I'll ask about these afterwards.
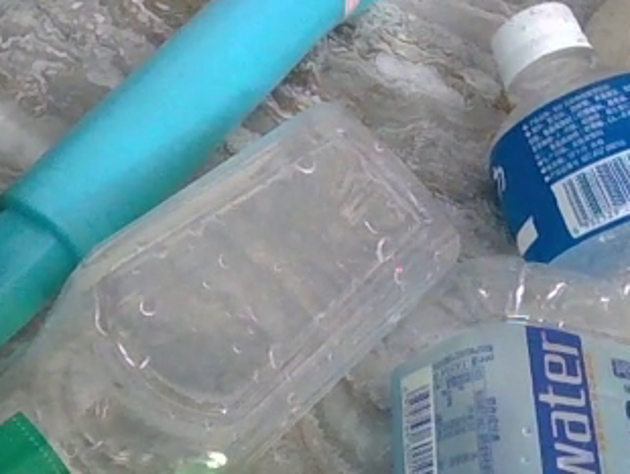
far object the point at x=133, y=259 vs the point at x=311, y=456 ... the point at x=311, y=456
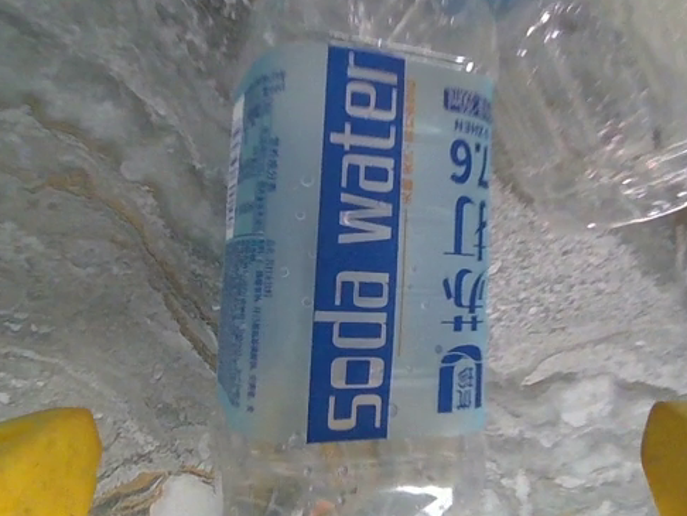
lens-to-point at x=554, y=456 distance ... 7 inches
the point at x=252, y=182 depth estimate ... 4 inches
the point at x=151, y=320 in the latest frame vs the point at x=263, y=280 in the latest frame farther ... the point at x=151, y=320 in the latest frame
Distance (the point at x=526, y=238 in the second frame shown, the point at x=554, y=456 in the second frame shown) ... 3 inches
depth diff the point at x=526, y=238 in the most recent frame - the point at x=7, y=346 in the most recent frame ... 2 inches
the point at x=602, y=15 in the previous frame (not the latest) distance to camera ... 14 inches
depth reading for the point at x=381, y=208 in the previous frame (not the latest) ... 8 inches
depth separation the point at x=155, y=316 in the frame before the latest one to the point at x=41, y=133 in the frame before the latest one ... 3 inches
